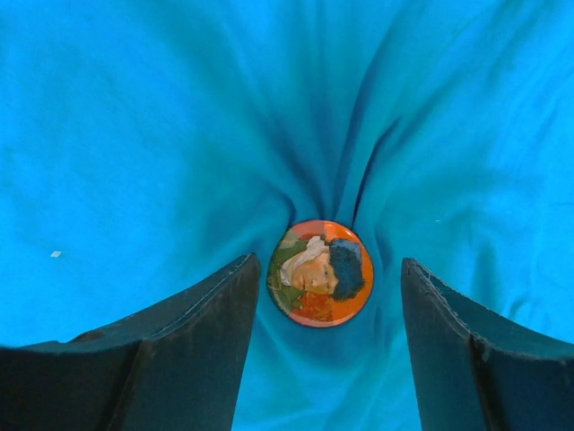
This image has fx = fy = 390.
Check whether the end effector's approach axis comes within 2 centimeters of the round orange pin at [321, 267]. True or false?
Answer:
true
